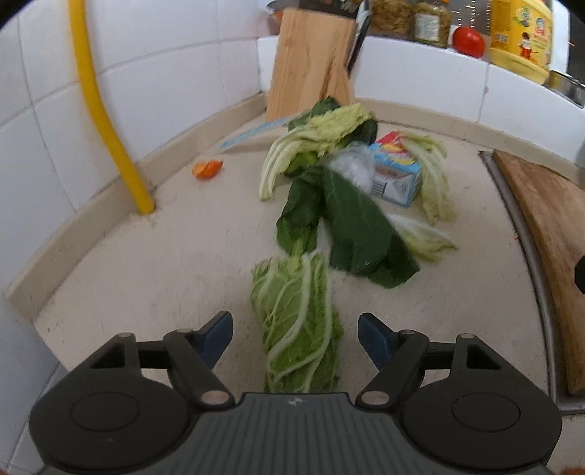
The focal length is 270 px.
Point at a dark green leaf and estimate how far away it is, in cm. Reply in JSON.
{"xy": [362, 226], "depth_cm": 19.7}
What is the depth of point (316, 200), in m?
0.225
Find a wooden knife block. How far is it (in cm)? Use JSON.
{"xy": [310, 62], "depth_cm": 34.3}
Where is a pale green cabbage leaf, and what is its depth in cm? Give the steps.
Location: (295, 311)
Opposite edges: (263, 330), (339, 318)
Size in pixels = √((339 - 263)² + (330 - 318)²) = 77 px
True size ≈ 4.9 cm
Depth = focal length · true size / size in pixels = 270 · 4.9 / 77 = 17.2 cm
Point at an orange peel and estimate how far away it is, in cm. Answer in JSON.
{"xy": [207, 169], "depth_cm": 30.5}
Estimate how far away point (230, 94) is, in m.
0.413
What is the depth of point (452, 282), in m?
0.188
